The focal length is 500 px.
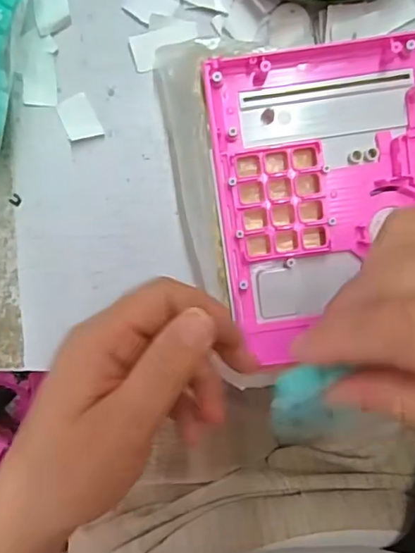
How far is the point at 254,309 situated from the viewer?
0.282 metres

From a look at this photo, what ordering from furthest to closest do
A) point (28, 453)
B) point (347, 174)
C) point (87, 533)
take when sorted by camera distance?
point (87, 533), point (347, 174), point (28, 453)

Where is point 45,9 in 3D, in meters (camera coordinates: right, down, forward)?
(-0.094, -0.154, 0.296)

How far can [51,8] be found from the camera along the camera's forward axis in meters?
0.297

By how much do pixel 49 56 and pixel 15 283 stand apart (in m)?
0.137

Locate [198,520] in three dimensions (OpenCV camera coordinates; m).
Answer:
(-0.007, 0.182, 0.370)

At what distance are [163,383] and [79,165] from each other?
0.168 metres

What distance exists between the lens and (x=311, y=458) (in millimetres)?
406

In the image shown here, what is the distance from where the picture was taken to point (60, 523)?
19.7cm

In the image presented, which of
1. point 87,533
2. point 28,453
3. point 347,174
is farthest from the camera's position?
point 87,533

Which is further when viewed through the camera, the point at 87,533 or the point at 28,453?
the point at 87,533

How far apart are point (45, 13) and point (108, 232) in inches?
5.16

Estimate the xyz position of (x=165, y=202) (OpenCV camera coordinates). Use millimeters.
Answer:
(-25, -45, 308)

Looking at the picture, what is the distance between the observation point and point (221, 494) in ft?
1.231

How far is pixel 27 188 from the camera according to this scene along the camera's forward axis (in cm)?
31.0

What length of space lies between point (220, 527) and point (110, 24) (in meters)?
0.343

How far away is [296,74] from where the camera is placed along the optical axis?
0.903 feet

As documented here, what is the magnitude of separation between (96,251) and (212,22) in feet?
0.498

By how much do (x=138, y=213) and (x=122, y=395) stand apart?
0.142m

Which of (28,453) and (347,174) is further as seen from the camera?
(347,174)

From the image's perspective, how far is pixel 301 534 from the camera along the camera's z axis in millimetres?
352

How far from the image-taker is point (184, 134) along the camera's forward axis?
0.914ft
